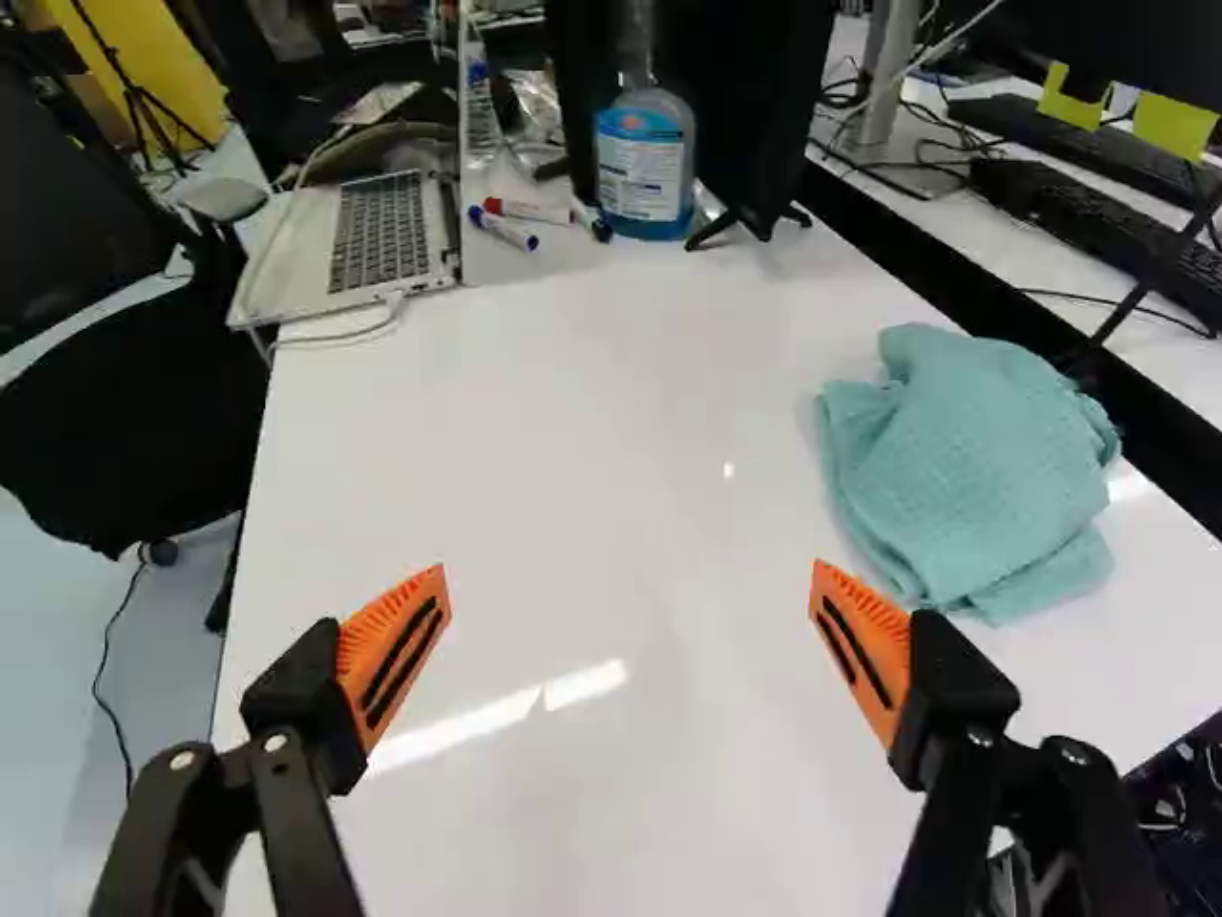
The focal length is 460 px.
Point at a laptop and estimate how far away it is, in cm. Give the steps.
Location: (358, 243)
Endpoints: (264, 260), (458, 227)
Span in the image = sqrt((458 - 264)^2 + (260 - 227)^2) = 197 px
Actual span ≈ 21.7 cm
Distance from the camera = focal length * actual span / span in the image = 460 * 21.7 / 197 = 50.7 cm
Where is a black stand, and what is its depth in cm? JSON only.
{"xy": [138, 96], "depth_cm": 246.5}
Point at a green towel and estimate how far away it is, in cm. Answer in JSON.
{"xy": [965, 463], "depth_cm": 27.5}
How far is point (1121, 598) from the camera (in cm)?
26.0
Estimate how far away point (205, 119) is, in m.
2.755
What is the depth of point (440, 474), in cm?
33.3
